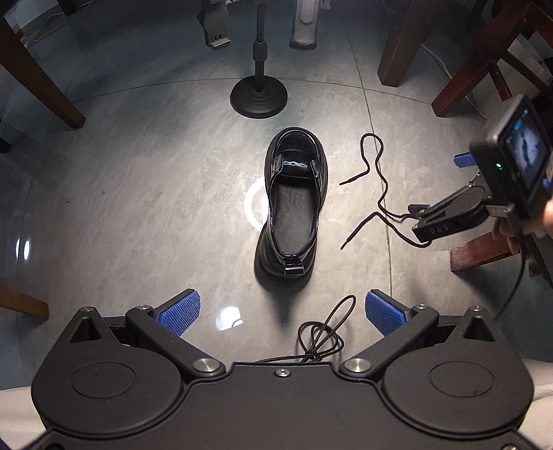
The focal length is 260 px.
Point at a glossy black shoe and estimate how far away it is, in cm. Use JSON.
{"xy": [296, 171], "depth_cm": 36.7}
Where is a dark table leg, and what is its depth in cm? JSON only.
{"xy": [411, 22], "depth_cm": 33.0}
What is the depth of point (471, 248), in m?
0.360
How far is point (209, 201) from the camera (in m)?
0.411
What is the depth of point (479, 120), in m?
0.527
